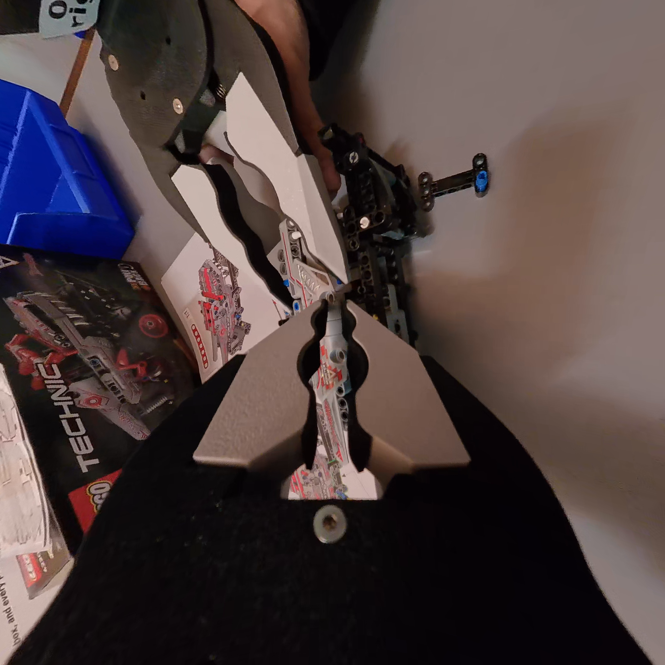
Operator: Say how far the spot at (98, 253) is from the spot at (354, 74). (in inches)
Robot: 13.2 inches
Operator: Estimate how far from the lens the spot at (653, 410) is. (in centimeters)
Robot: 14.7 centimeters
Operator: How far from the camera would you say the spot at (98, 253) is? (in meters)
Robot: 0.332 meters
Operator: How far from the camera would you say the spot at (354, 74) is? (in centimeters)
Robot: 20.6 centimeters
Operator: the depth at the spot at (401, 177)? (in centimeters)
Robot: 17.7 centimeters
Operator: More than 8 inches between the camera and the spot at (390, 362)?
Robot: no
